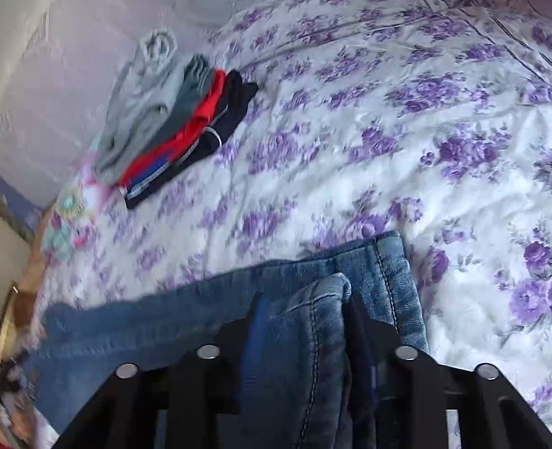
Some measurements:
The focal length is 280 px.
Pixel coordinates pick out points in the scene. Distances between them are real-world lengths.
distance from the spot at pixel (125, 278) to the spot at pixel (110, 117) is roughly 25.1 centimeters
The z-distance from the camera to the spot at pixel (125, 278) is 32.0 centimeters.
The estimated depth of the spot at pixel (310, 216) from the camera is 19.6 centimeters.
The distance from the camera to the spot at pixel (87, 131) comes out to 79.5 centimeters.
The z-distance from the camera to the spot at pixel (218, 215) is 27.0 centimeters.
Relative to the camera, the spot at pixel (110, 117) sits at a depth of 36.4 centimeters.
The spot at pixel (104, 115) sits 75.1 centimeters from the camera.
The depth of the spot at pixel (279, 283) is 16.3 centimeters.
